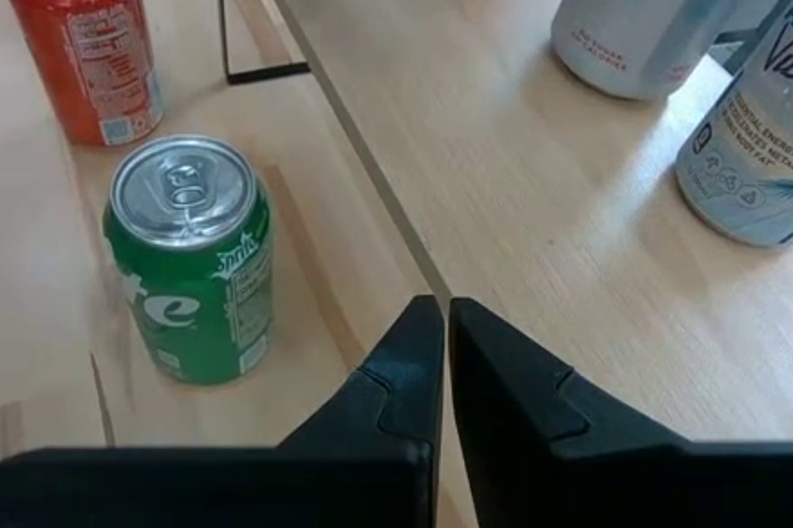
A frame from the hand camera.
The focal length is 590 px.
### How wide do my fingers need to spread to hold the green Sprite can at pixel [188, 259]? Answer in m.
0.057

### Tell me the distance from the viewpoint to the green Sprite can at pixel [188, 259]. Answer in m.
0.210

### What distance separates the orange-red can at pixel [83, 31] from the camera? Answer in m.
0.304

